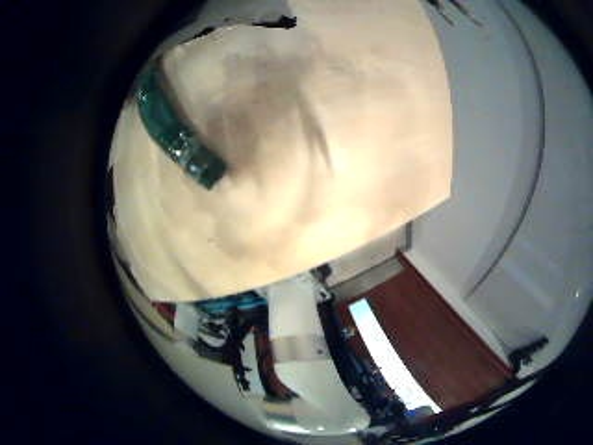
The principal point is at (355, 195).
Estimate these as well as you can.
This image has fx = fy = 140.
Give the depth of the spot at x=347, y=204 relative to the camera. Give it in centimetres. -> 17.2 centimetres
Give the depth of the spot at x=382, y=321 relative to the camera. Give it in centimetres. -> 96.7 centimetres
Give the depth of the spot at x=278, y=197 relative to the camera. Give it in centimetres. -> 13.6 centimetres
Give the depth of the spot at x=469, y=173 relative to the camera. Give it in centimetres. -> 57.1 centimetres
Give the depth of the spot at x=395, y=80 relative to the camera. Give it in centimetres. -> 13.0 centimetres
